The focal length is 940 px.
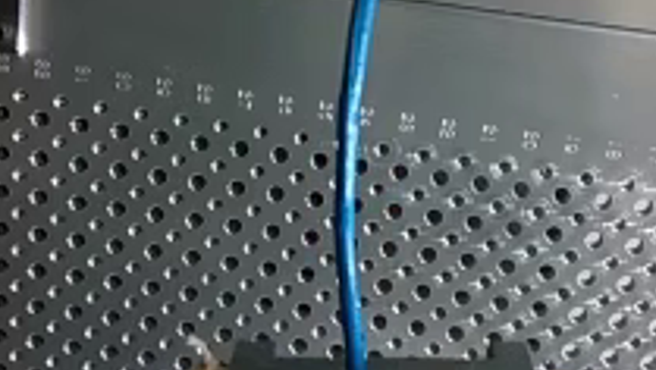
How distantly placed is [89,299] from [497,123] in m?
0.230

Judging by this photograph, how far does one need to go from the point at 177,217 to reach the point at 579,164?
0.660 ft

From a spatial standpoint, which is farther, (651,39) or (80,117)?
(80,117)

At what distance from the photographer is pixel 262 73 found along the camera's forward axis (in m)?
0.462

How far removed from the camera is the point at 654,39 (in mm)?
436

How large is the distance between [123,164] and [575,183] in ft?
0.733

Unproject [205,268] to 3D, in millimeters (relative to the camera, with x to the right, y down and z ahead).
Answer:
(-63, 43, 487)

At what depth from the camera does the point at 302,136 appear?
0.471 m

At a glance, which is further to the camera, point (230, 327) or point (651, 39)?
point (230, 327)

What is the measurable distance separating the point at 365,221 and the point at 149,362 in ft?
0.465

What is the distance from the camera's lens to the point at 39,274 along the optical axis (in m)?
0.501

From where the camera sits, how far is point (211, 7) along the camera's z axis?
1.502 feet

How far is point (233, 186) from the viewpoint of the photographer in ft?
1.576

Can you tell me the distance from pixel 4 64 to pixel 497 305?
10.68 inches

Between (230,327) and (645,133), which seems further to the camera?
(230,327)

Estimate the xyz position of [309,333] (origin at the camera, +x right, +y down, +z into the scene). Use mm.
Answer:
(-10, 78, 489)

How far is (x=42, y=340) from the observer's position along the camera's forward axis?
0.509 meters

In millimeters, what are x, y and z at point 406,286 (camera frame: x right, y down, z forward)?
(40, 52, 477)

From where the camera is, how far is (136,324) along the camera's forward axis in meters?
0.498

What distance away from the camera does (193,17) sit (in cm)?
46.0

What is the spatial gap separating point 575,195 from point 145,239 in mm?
217
